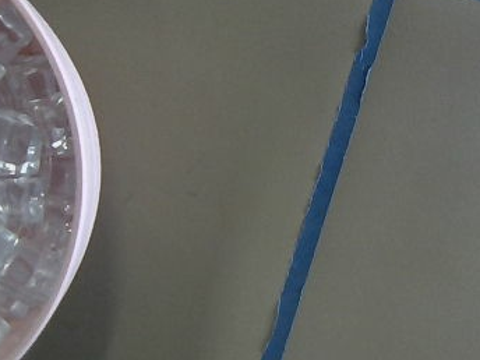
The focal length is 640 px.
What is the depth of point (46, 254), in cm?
27.1
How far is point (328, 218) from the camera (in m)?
0.325
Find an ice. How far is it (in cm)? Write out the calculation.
Pixel: (10, 138)
Edge pixels: (3, 175), (15, 113)
Size in the image = sqrt((15 - 3)^2 + (175 - 113)^2) = 63 px
True size: about 2.6 cm
Distance from the camera = focal length * true size / size in the image = 640 * 2.6 / 63 = 26.4 cm
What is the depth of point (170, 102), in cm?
32.1
